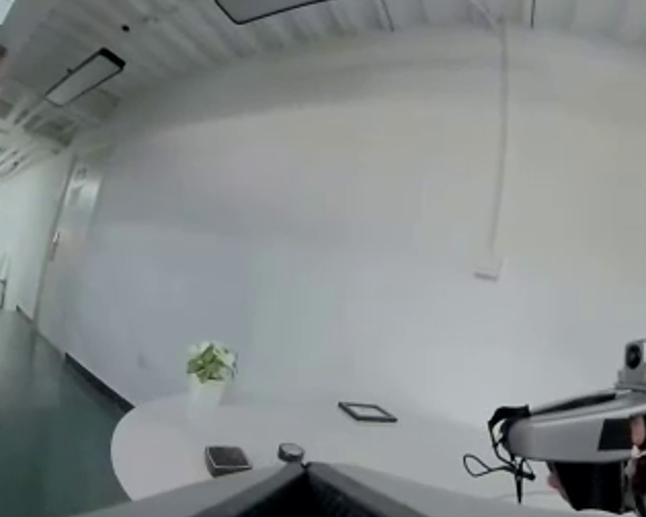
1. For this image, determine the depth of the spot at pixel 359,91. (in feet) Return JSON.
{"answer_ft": 5.1}
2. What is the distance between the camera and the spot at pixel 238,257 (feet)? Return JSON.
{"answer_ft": 5.2}
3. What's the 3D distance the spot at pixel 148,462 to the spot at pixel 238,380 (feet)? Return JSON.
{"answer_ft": 3.7}
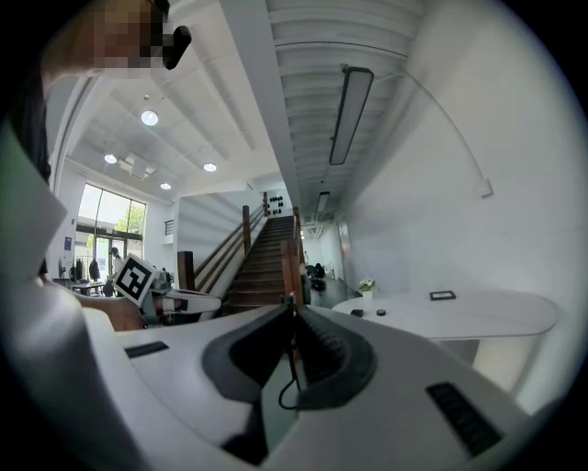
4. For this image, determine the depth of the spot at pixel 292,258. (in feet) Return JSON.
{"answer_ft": 4.4}
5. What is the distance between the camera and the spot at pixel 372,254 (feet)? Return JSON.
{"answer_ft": 7.1}
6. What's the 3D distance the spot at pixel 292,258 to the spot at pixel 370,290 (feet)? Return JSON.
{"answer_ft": 2.5}
